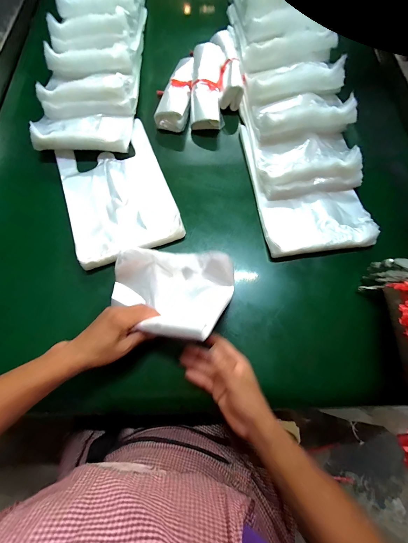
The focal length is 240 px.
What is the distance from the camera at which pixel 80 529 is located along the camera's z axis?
0.638ft

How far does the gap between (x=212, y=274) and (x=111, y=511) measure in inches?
11.70

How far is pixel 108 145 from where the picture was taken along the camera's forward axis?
0.49 meters

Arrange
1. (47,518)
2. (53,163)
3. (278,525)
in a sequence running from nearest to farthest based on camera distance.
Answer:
1. (47,518)
2. (278,525)
3. (53,163)

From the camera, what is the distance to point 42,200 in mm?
494

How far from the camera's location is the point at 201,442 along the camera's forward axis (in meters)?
0.39

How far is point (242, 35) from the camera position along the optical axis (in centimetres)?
58.4

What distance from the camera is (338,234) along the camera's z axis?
0.41 meters

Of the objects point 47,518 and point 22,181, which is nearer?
point 47,518

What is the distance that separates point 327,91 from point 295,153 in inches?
7.57

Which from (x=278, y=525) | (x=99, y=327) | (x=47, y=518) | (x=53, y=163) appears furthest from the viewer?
(x=53, y=163)

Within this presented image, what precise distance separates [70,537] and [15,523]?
56 millimetres

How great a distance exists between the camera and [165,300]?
403 mm

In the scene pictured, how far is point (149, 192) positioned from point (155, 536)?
1.549 ft

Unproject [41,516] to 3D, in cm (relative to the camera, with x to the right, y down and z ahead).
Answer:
(-14.0, 21.1, 20.5)

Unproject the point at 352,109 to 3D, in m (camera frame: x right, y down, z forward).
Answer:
(0.285, -0.310, 0.457)

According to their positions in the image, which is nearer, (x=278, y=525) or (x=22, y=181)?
(x=278, y=525)

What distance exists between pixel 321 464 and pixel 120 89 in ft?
4.23

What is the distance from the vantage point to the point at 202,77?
0.54 metres

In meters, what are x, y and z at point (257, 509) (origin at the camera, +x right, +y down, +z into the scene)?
(0.079, 0.349, 0.349)

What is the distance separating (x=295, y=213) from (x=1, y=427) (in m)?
0.52

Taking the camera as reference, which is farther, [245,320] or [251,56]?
[251,56]

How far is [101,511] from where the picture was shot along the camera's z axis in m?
0.21
